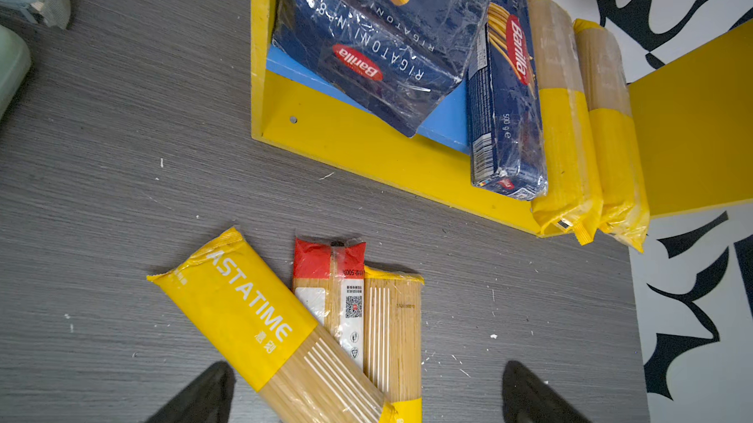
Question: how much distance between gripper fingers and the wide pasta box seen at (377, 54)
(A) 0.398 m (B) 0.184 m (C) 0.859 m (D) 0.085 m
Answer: B

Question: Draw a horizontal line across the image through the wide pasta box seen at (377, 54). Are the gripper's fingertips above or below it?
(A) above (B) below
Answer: B

